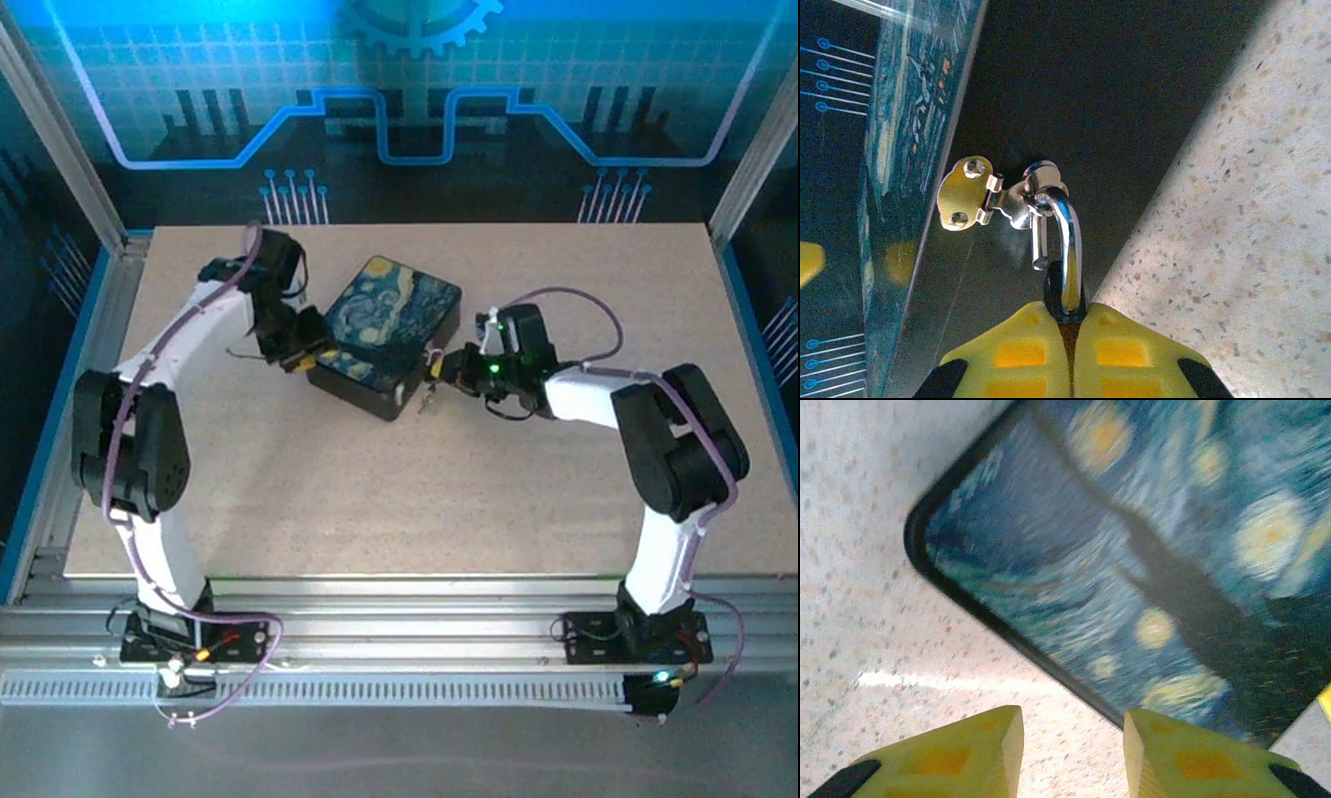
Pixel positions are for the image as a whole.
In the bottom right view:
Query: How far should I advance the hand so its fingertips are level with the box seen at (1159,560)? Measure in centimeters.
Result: 4.5 cm
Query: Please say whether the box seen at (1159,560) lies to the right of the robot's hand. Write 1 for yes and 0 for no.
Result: 1
